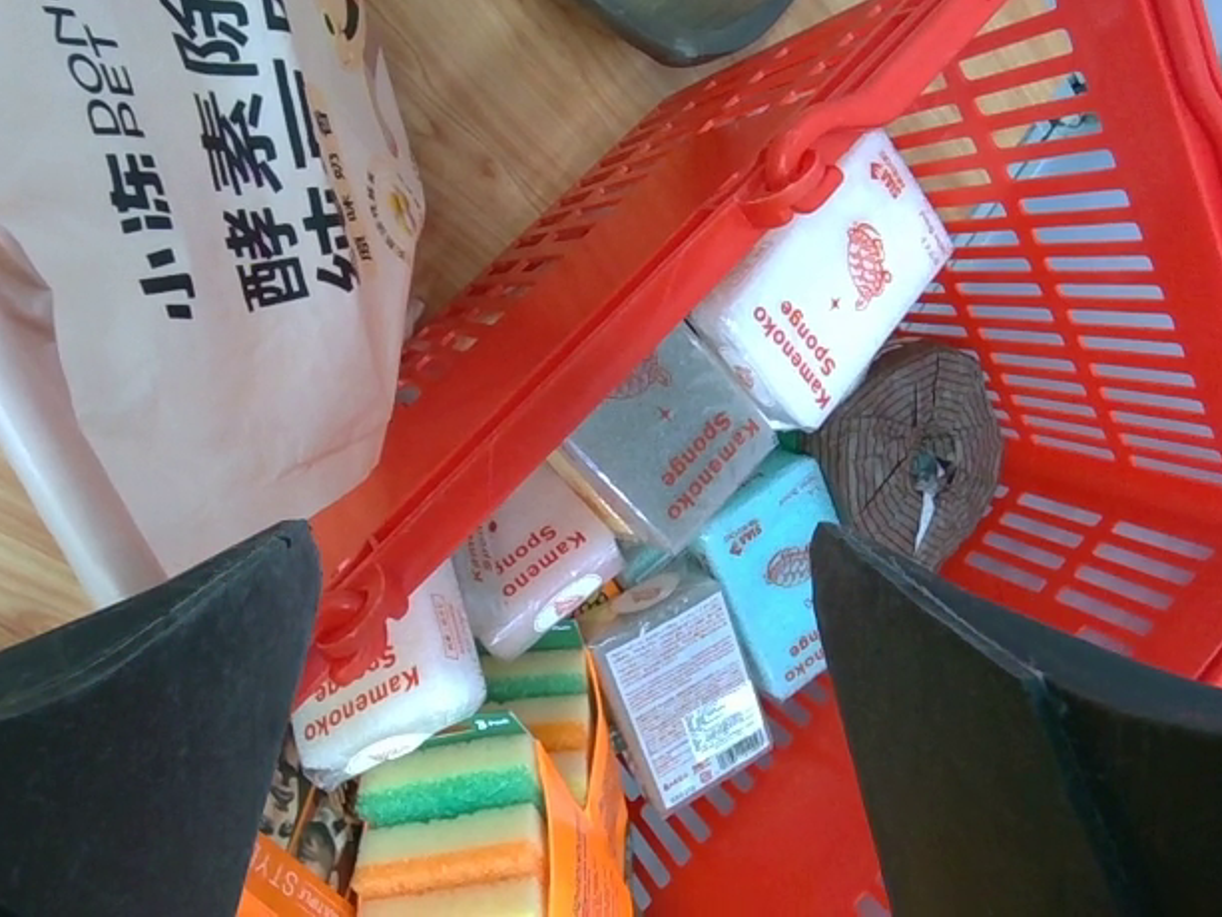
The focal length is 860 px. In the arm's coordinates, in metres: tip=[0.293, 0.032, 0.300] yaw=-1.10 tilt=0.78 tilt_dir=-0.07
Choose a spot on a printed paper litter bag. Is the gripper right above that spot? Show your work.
Printed paper litter bag: at (110, 128)
Going straight down, the gripper lands at: (427, 456)
Error right in the image ≈ -0.059 m
Error up in the image ≈ 0.072 m
Image right, in the arm's axes = (cos(yaw), sin(yaw)) = (cos(-1.10), sin(-1.10)) = (0.454, -0.891)
Image up, in the arm's axes = (-sin(yaw), cos(yaw)) = (0.891, 0.454)
Move = error right × image right + error up × image up = -0.059 × (0.454, -0.891) + 0.072 × (0.891, 0.454) = (0.037, 0.085) m
New position = tip + move = (0.293, 0.032) + (0.037, 0.085) = (0.330, 0.117) m
Distance to move = √(0.037² + 0.085²) = 0.093 m
Lined up (within 0.02 m)? 0.093 ≥ 0.02, so no
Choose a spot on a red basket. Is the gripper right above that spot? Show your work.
Red basket: at (1115, 294)
Going straight down, the gripper lands at: (427, 456)
Error right in the image ≈ 0.299 m
Error up in the image ≈ 0.026 m
Image right, in the arm's axes = (cos(yaw), sin(yaw)) = (cos(-1.10), sin(-1.10)) = (0.454, -0.891)
Image up, in the arm's axes = (-sin(yaw), cos(yaw)) = (0.891, 0.454)
Move = error right × image right + error up × image up = 0.299 × (0.454, -0.891) + 0.026 × (0.891, 0.454) = (0.159, -0.255) m
New position = tip + move = (0.293, 0.032) + (0.159, -0.255) = (0.452, -0.223) m
Distance to move = √(0.159² + (-0.255)²) = 0.301 m
Lined up (within 0.02 m)? 0.301 ≥ 0.02, so no
